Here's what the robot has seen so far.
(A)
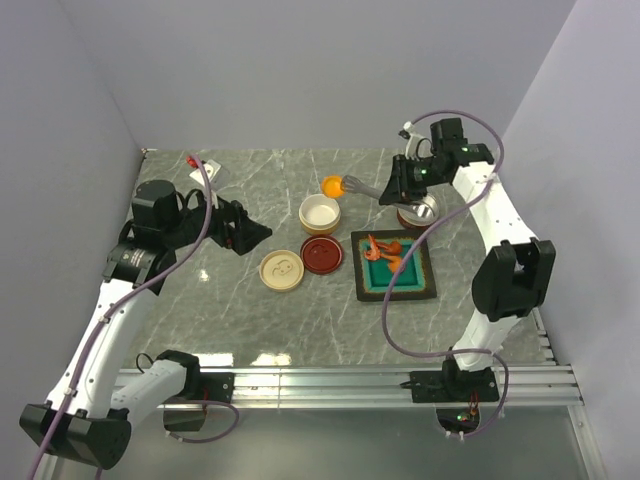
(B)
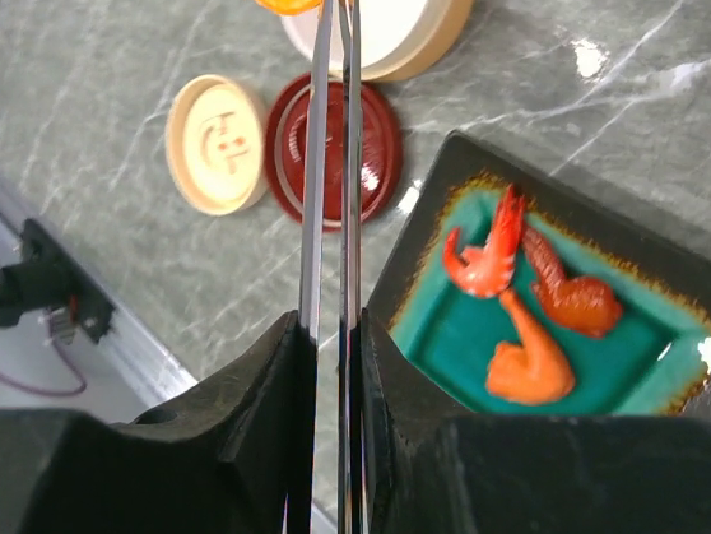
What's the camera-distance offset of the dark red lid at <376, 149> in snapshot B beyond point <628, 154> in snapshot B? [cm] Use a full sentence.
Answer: Relative to the camera, the dark red lid at <376, 149> in snapshot B is deeper than point <628, 154> in snapshot B by 7.3 cm.
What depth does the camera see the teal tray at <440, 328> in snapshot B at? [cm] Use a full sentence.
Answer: The z-distance from the camera to the teal tray at <440, 328> in snapshot B is 35.0 cm.
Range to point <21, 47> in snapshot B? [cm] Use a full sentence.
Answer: The photo places point <21, 47> in snapshot B at a depth of 59.9 cm.
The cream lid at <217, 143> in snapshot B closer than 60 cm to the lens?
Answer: yes
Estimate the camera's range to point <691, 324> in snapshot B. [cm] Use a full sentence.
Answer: Looking through the camera, point <691, 324> in snapshot B is about 26.2 cm away.
